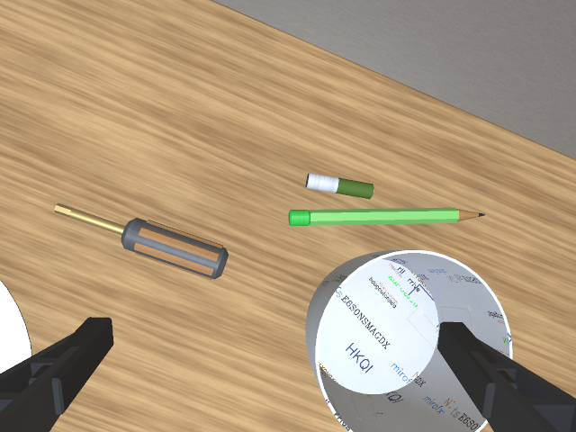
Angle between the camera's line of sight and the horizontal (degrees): 83
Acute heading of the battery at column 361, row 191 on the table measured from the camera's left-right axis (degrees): 9
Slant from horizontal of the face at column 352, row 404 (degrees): 84
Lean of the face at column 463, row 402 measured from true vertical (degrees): 2
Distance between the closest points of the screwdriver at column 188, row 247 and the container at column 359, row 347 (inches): 2
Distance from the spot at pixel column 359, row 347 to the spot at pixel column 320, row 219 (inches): 3
